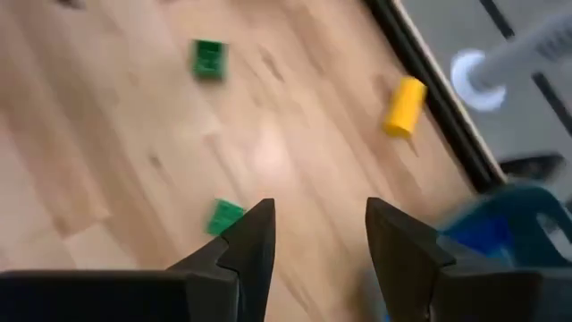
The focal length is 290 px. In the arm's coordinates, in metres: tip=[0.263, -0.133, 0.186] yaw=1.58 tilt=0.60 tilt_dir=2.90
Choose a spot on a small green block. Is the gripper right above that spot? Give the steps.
Small green block: at (209, 53)
Where the gripper would land: (270, 220)
Error right in the image ≈ -0.067 m
Error up in the image ≈ 0.165 m
Image right, in the arm's axes = (cos(yaw), sin(yaw)) = (cos(1.58), sin(1.58)) = (-0.009, 1.000)
Image up, in the arm's axes = (-sin(yaw), cos(yaw)) = (-1.000, -0.009)
Move = error right · image right + error up · image up = -0.067 · (-0.009, 1.000) + 0.165 · (-1.000, -0.009) = (-0.164, -0.068) m
New position = tip + move = (0.263, -0.133) + (-0.164, -0.068) = (0.099, -0.201) m
Distance to move = √((-0.164)² + (-0.068)²) = 0.178 m
Lined up (within 0.02 m)? 0.178 ≥ 0.02, so no
